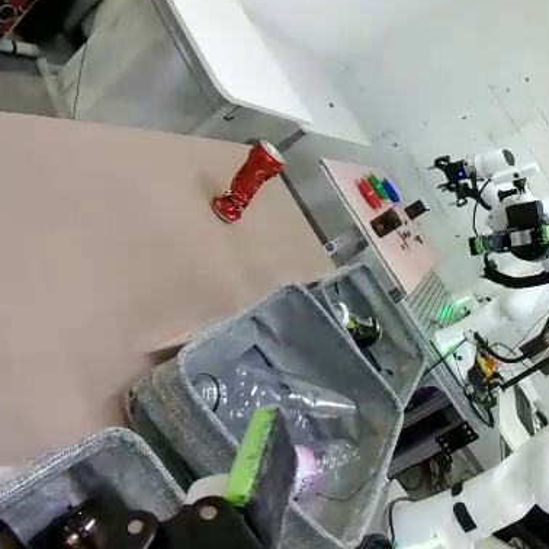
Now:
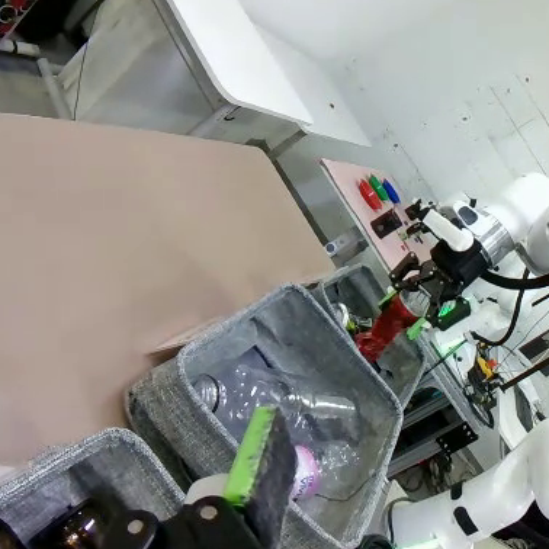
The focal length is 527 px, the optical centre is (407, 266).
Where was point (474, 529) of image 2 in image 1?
[474, 526]
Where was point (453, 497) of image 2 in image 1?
[454, 496]
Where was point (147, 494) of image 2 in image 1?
[147, 494]
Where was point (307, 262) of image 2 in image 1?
[306, 261]
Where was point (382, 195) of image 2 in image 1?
[382, 194]
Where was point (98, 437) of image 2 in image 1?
[97, 437]
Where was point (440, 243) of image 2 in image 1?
moved
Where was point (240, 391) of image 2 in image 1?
[240, 390]
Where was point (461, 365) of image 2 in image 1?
[461, 364]
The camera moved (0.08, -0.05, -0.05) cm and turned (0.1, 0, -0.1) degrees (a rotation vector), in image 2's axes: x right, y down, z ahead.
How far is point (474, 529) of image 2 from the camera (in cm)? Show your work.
In image 1: (474, 526)
Lens distortion: too large to triangulate
Depth: about 83.3 cm
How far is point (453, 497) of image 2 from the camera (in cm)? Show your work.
In image 1: (454, 496)
Lens distortion: too large to triangulate
Depth: about 87.4 cm
